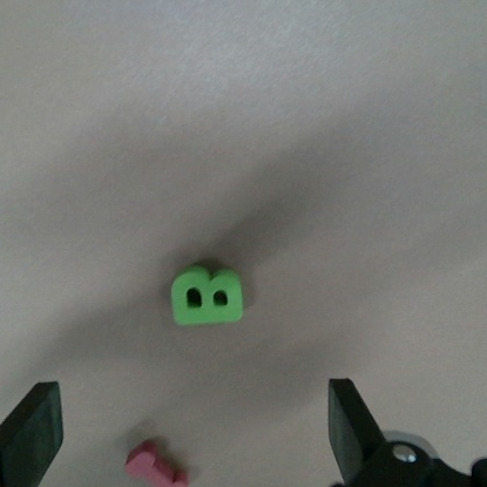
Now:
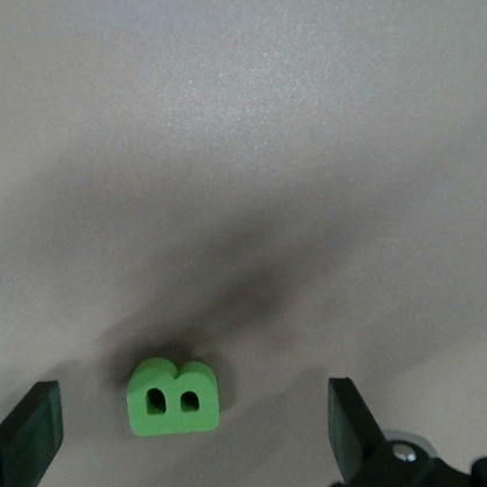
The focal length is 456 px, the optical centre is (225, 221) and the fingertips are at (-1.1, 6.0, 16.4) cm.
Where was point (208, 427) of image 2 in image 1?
[234, 318]
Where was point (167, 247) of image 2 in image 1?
[198, 185]
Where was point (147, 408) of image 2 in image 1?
[187, 303]
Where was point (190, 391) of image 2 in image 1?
[221, 290]
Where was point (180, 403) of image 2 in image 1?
[212, 299]
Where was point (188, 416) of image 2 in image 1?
[218, 309]
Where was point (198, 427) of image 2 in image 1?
[227, 318]
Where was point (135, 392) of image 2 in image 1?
[178, 290]
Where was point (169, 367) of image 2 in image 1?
[204, 272]
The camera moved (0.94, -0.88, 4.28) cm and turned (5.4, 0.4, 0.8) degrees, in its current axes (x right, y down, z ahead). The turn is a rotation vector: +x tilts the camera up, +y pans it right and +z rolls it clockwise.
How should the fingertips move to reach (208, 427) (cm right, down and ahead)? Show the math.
Match in image 1: (234, 318)
Lens distortion: small
With the camera's turn undone = (234, 318) rotated by (-5.4, -0.4, -0.8) degrees = (233, 364)
Disparity in y = 364 - 427 = -63 px
Pixels from centre = 364 - 221 = 143 px
Depth = (focal length * move down - pixels from centre * move ahead) / disparity = (456 * (-0.88) - 143 * 4.28) / (-63) = (-401.28 - 612.04) / (-63) = -1013.32 / (-63) = 16.1 cm
Right of the camera = (x - centre x) * depth / focal length = (208 - 225) * 16.1 / 456 = -0.6 cm
Down from the camera = (y - centre y) * depth / focal length = (427 - 221) * 16.1 / 456 = 7.3 cm
Offset = (right, down, depth) - fingertips = (-0.6, 7.3, 16.1) - (-1.1, 6.0, 16.4) = (0.5, 1.3, -0.3) cm
If I closed now, would that point be between the fingertips? maybe
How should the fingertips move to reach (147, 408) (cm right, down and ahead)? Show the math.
Match in image 1: (187, 303)
Lens distortion: small
With the camera's turn undone = (187, 303) rotated by (-5.4, -0.4, -0.8) degrees = (184, 349)
Disparity in y = 349 - 408 = -59 px
Pixels from centre = 349 - 221 = 128 px
Depth = (focal length * move down - pixels from centre * move ahead) / disparity = (456 * (-0.88) - 128 * 4.28) / (-59) = (-401.28 - 547.84) / (-59) = -949.12 / (-59) = 16.1 cm
Right of the camera = (x - centre x) * depth / focal length = (147 - 225) * 16.1 / 456 = -2.8 cm
Down from the camera = (y - centre y) * depth / focal length = (408 - 221) * 16.1 / 456 = 6.6 cm
Offset = (right, down, depth) - fingertips = (-2.8, 6.6, 16.1) - (-1.1, 6.0, 16.4) = (-1.7, 0.6, -0.3) cm
If I closed now, would that point be between the fingertips? yes
